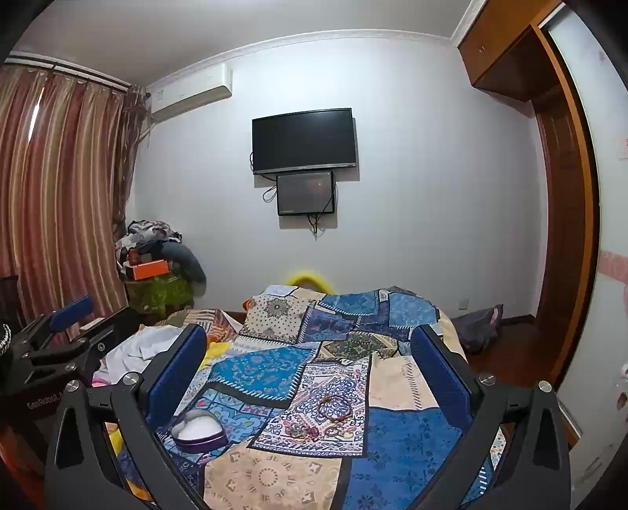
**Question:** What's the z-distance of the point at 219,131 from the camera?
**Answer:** about 1.70 metres

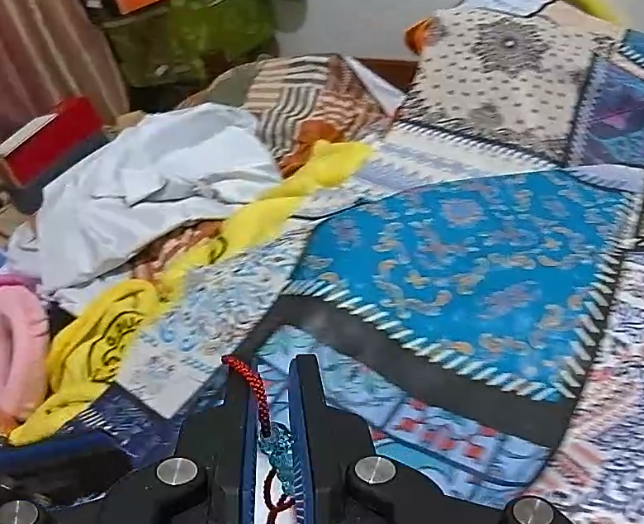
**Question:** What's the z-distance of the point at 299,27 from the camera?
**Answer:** about 1.73 metres

